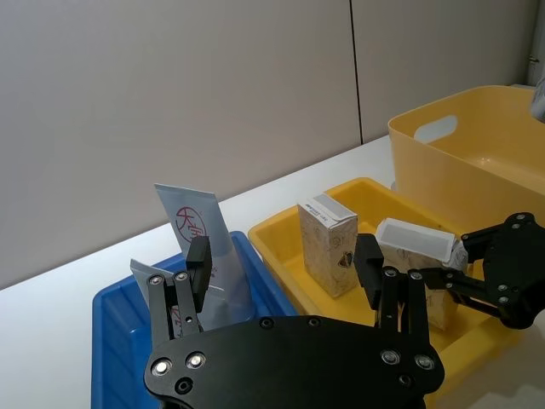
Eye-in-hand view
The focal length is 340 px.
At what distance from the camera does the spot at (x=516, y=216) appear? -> Measured from the camera, the spot at (x=516, y=216) is 23.8 cm away.
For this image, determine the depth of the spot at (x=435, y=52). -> The spot at (x=435, y=52) has a depth from the camera of 66.0 cm.
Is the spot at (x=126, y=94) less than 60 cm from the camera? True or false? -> true
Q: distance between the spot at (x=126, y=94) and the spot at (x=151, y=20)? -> The straight-line distance between the spot at (x=126, y=94) and the spot at (x=151, y=20) is 10.3 cm.
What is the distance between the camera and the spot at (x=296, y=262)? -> The z-distance from the camera to the spot at (x=296, y=262) is 43.6 cm.
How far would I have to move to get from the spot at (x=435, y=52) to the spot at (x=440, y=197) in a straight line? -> The actual distance between the spot at (x=435, y=52) and the spot at (x=440, y=197) is close to 41.9 cm.
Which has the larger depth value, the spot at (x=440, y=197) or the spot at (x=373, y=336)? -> Of the spot at (x=440, y=197) and the spot at (x=373, y=336), the one farther from the camera is the spot at (x=440, y=197).
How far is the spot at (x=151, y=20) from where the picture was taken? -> From the look of it, the spot at (x=151, y=20) is 43.7 cm from the camera.
